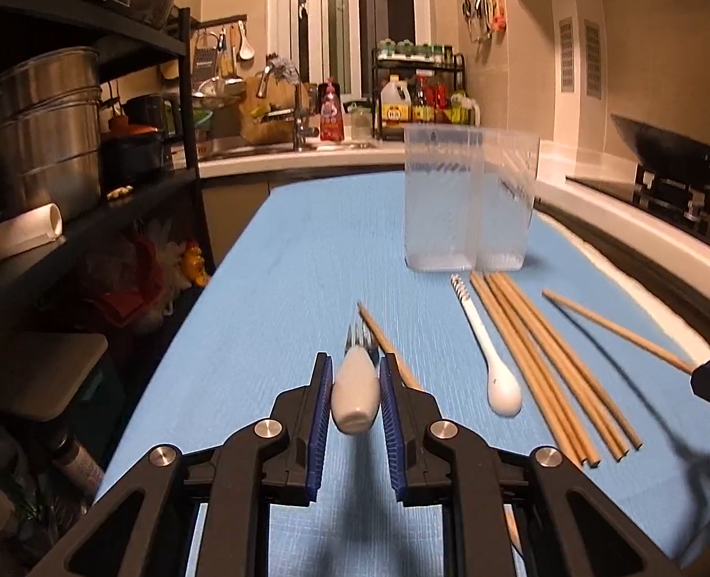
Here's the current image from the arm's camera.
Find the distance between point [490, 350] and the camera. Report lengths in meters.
0.233 m.
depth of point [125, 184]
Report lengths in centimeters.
66.7 cm.
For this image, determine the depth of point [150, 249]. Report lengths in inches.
28.5 in.
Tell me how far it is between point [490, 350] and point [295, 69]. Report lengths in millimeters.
1284 mm.
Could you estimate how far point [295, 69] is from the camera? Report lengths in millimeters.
1113 mm.
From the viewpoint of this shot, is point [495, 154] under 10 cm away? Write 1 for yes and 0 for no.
0
